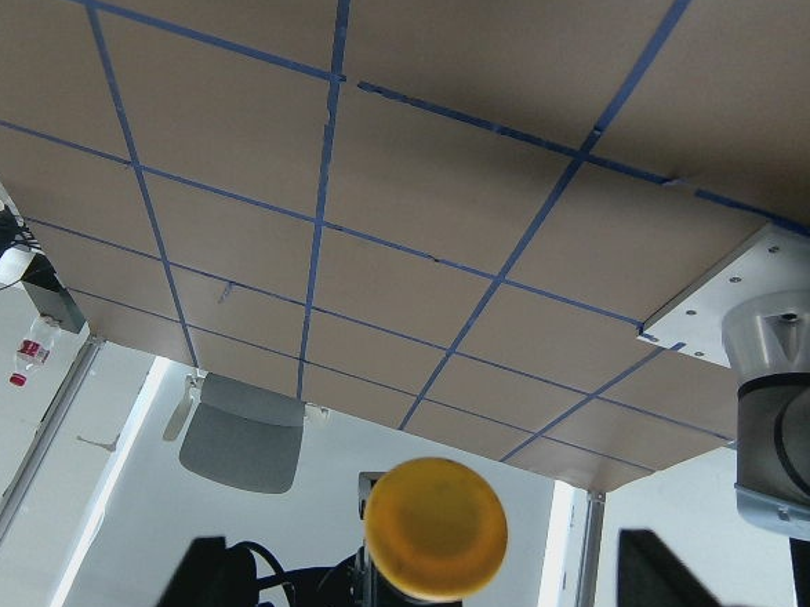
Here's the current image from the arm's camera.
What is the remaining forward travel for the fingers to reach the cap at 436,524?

22 mm

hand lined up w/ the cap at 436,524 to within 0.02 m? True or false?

True

